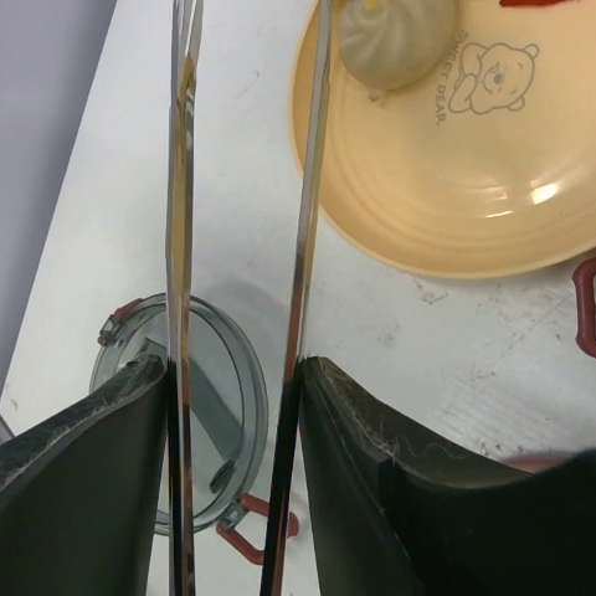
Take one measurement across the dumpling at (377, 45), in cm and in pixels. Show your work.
Physical size: about 5.3 cm
Edges: (338, 45), (450, 45)
Size in pixels = 450 - 338 = 112 px
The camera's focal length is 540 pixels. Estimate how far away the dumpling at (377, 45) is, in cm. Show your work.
Depth = focal length * physical size / size in pixels = 540 * 5.3 / 112 = 25.6 cm
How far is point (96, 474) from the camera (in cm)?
7.7
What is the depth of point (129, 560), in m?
0.098
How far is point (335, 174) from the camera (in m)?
0.296
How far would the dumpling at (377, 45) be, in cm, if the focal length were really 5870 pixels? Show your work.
Depth = focal length * physical size / size in pixels = 5870 * 5.3 / 112 = 277.8 cm
